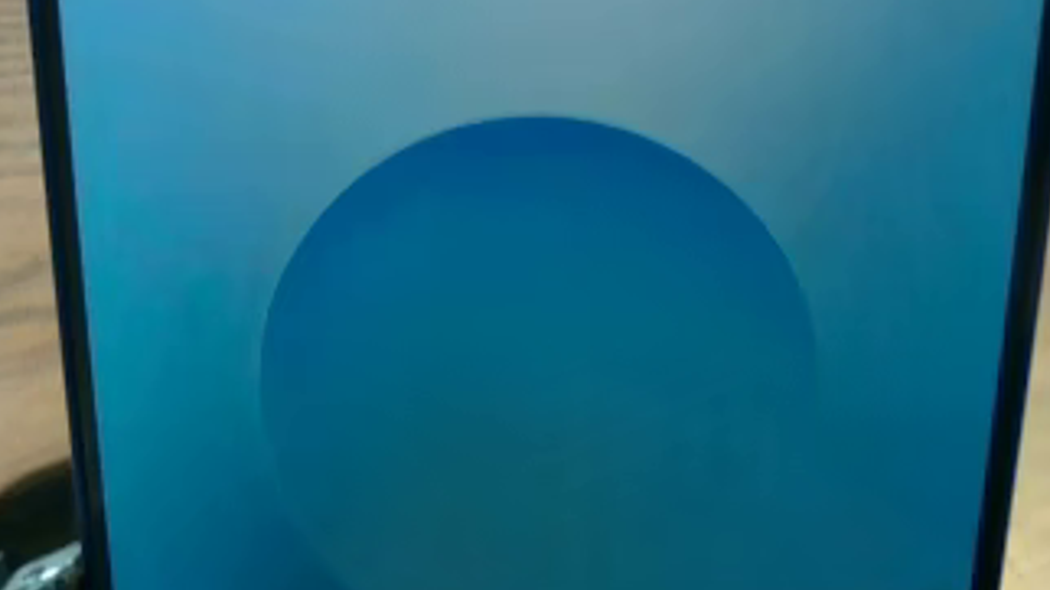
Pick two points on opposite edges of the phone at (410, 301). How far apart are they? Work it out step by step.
Physical span: about 7.3 cm
Opposite edges: (61, 300), (1033, 304)
Apparent span = sqrt((1033 - 61)^2 + (304 - 300)^2) = 972 px
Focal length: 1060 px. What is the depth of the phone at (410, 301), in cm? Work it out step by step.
Distance = focal length * physical span / apparent span = 1060 * 7.3 / 972 = 8.0 cm
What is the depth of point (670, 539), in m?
0.08
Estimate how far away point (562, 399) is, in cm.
8.2
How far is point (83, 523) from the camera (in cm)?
8.3
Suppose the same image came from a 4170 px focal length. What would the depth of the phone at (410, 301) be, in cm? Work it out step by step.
Distance = focal length * physical span / apparent span = 4170 * 7.3 / 972 = 31.3 cm
